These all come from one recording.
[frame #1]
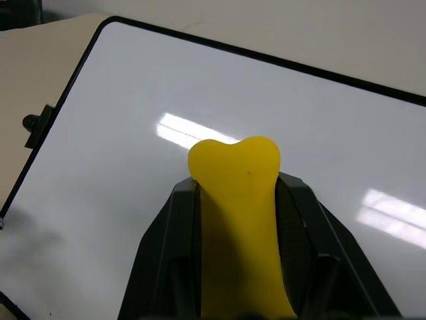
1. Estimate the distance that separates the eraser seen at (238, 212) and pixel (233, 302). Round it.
about 0.03 m
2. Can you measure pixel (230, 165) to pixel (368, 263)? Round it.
about 0.05 m
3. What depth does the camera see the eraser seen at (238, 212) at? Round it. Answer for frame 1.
about 0.09 m
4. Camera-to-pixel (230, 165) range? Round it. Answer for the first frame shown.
about 0.09 m
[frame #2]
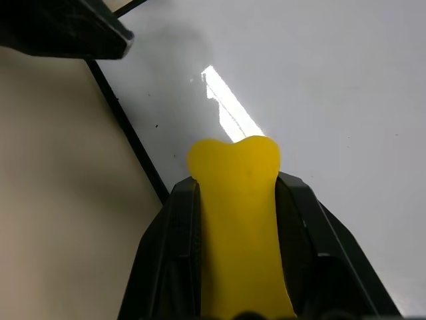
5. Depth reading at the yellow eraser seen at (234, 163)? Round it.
about 0.09 m
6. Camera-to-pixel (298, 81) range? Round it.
about 0.12 m
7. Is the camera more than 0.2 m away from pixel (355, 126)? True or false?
false
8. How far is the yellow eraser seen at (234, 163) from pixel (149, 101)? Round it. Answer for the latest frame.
about 0.07 m
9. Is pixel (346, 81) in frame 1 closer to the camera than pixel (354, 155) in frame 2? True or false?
false
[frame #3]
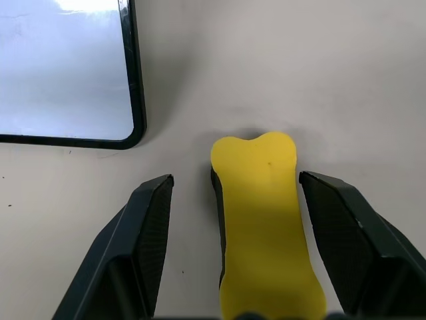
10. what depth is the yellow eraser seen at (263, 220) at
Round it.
about 0.10 m
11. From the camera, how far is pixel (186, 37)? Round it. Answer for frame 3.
about 0.12 m
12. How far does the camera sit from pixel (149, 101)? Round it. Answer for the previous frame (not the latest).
about 0.13 m
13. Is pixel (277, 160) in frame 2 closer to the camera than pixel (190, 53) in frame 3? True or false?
true
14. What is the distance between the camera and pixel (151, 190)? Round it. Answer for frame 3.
about 0.08 m
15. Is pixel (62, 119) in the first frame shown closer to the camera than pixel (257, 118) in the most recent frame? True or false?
false
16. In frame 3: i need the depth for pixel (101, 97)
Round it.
about 0.11 m
